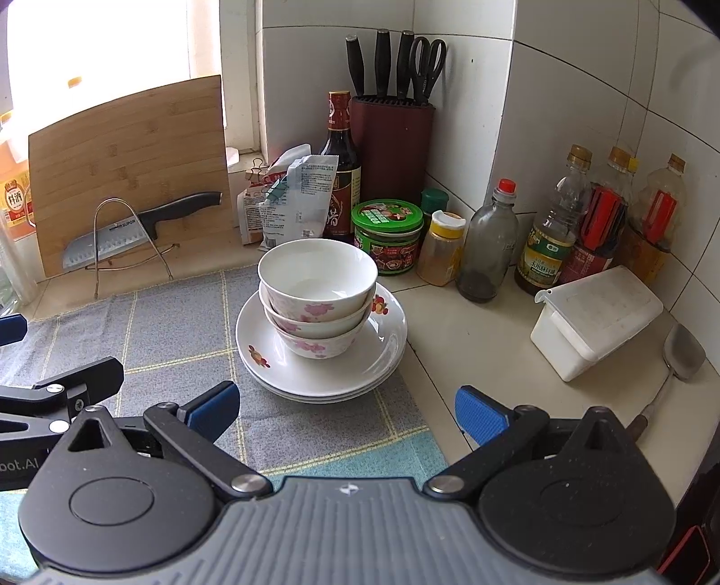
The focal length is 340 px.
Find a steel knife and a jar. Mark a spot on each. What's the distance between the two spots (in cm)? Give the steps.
Steel knife: at (116, 238), depth: about 40.7 cm
Jar: at (388, 226), depth: about 43.1 cm
Offset in the image plane: about 40.1 cm
Depth offset = 43.1 - 40.7 = 2.4 cm
Distance = sqrt(offset in the image plane^2 + depth offset^2) = sqrt(40.1^2 + 2.4^2) = 40.2 cm
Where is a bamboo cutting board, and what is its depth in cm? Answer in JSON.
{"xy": [148, 149], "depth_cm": 38.7}
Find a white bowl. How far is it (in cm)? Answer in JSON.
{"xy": [316, 281], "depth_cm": 34.4}
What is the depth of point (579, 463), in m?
0.052
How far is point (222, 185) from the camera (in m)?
0.445
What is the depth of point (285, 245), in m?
0.330
